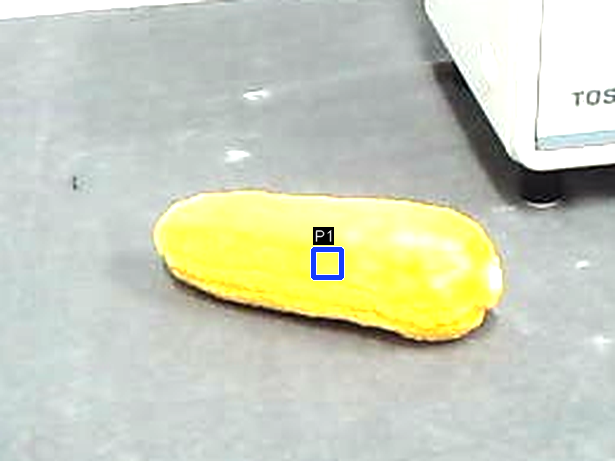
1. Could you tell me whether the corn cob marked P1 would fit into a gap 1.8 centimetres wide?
no
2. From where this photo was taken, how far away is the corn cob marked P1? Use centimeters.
36.3 centimetres
